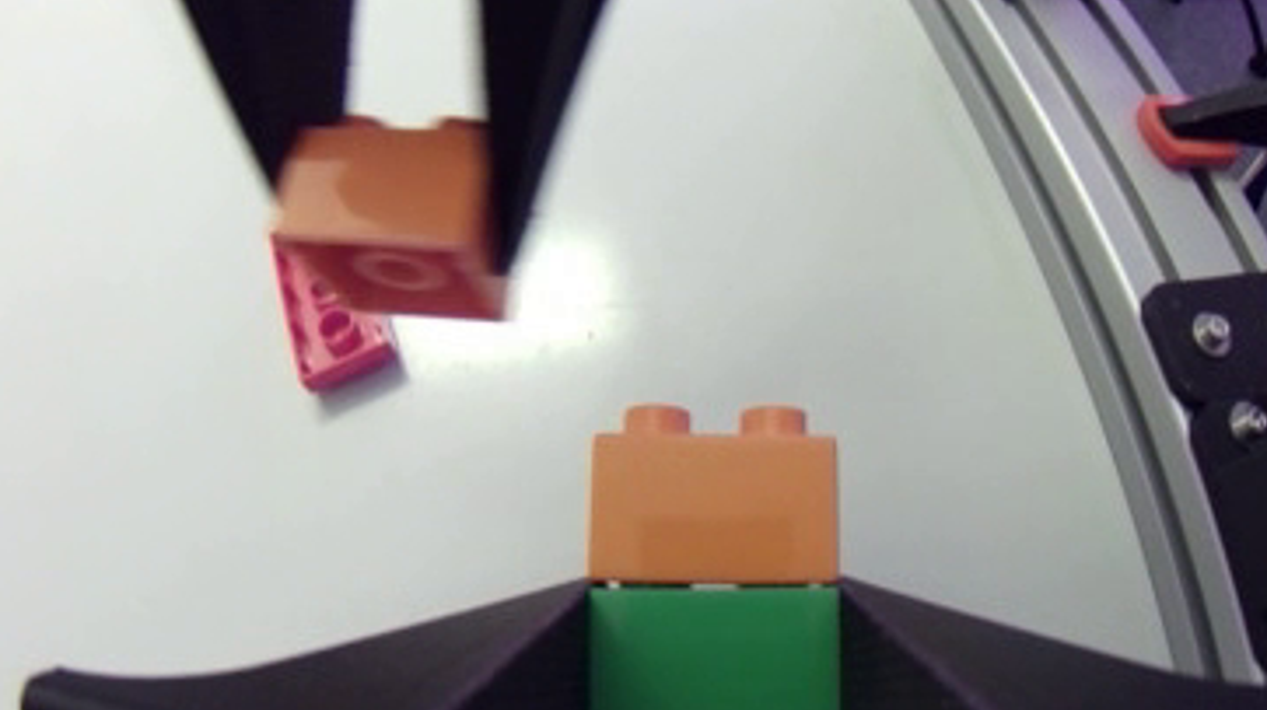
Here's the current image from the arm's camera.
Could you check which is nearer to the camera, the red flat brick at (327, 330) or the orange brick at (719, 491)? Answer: orange brick
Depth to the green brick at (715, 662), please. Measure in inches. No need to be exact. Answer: 4
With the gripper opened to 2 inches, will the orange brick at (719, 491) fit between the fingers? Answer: Yes
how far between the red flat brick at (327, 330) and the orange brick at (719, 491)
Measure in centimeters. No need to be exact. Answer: 18
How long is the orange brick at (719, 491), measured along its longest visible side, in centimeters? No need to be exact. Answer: 3
